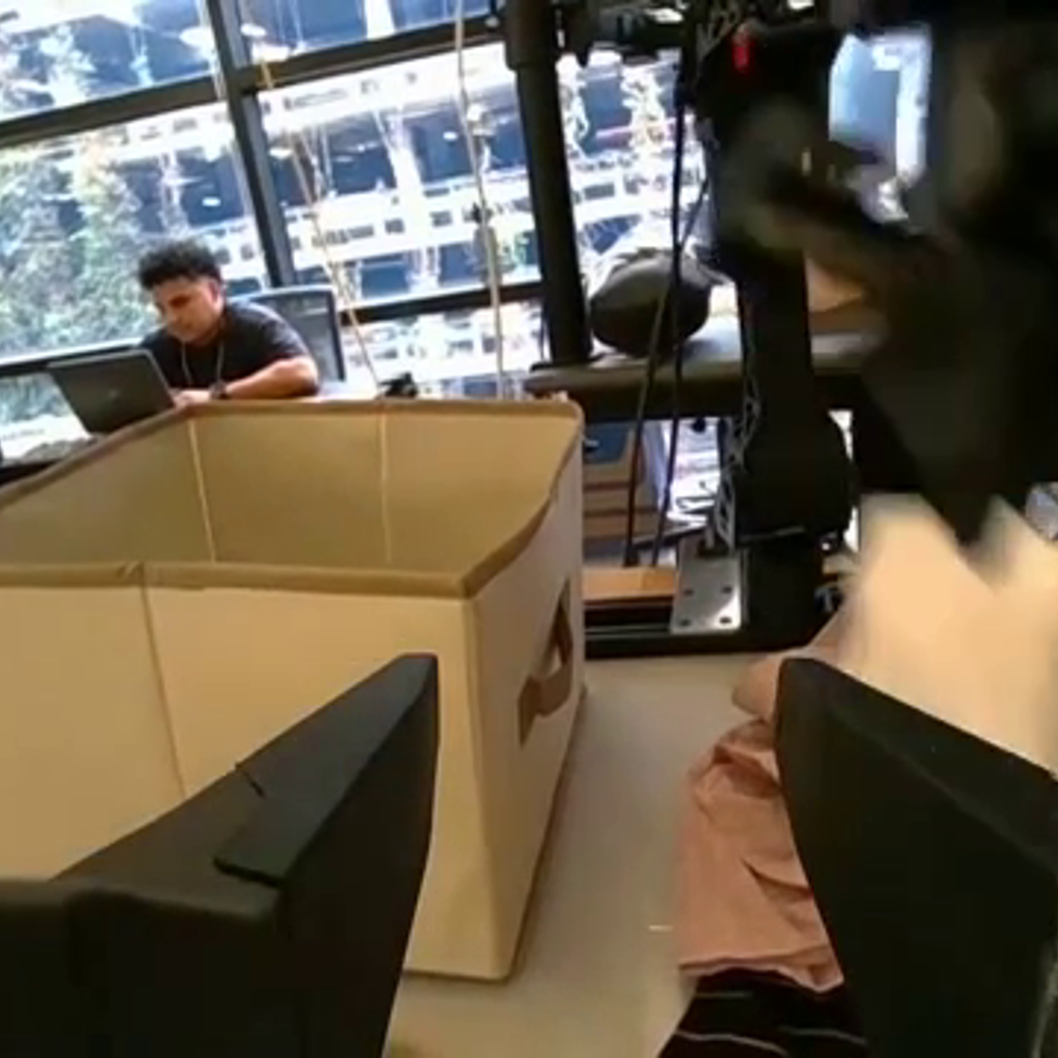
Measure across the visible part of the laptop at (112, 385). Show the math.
True span: about 26.8 cm
Edges: (68, 404), (158, 367)
Span in the image = sqrt((158 - 68)^2 + (404 - 367)^2) = 97 px
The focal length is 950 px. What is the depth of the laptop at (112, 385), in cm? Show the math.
Distance = focal length * true span / span in the image = 950 * 26.8 / 97 = 262.5 cm
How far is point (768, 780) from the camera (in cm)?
49.0
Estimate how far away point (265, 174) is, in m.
3.440
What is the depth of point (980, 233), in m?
0.257
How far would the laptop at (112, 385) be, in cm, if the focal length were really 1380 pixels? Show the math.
Distance = focal length * true span / span in the image = 1380 * 26.8 / 97 = 381.3 cm
